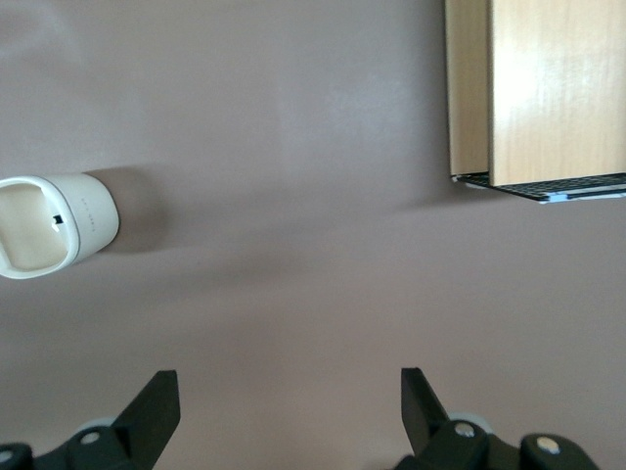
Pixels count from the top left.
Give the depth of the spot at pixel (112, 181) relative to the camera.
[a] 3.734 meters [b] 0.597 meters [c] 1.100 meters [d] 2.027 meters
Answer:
[b] 0.597 meters
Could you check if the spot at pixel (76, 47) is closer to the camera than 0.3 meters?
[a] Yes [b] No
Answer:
[b] No
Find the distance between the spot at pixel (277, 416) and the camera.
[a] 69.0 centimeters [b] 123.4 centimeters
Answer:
[a] 69.0 centimeters
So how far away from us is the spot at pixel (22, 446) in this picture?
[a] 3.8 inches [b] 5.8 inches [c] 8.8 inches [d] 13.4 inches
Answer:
[a] 3.8 inches
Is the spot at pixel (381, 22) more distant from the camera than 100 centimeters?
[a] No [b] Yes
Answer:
[a] No
